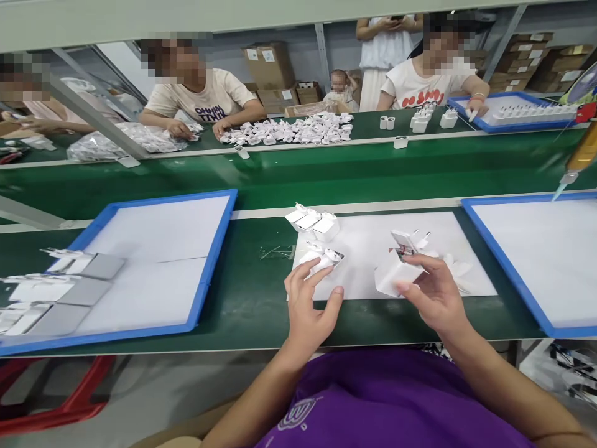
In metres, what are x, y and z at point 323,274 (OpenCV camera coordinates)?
(0.034, 0.090, 0.271)

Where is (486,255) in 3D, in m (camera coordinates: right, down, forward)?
(0.364, 0.084, 0.322)

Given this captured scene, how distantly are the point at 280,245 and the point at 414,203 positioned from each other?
0.363 m

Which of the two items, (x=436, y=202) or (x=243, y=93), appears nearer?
(x=436, y=202)

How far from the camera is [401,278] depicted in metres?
0.201

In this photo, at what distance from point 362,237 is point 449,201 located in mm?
265

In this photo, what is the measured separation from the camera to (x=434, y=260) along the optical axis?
0.658 feet

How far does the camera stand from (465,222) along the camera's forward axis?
38.3 cm

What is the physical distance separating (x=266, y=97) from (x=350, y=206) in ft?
9.516

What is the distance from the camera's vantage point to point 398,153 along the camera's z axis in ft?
2.281

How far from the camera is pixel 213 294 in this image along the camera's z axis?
450mm

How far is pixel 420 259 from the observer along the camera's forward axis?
0.672 ft

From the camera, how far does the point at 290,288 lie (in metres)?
0.295

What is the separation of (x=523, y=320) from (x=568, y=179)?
0.324 m

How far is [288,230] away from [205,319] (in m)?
0.269

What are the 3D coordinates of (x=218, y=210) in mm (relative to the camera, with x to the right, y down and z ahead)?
(-193, -44, 575)

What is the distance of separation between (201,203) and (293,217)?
29.7 cm

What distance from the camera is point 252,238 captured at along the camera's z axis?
0.524 metres

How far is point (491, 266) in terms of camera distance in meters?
0.312
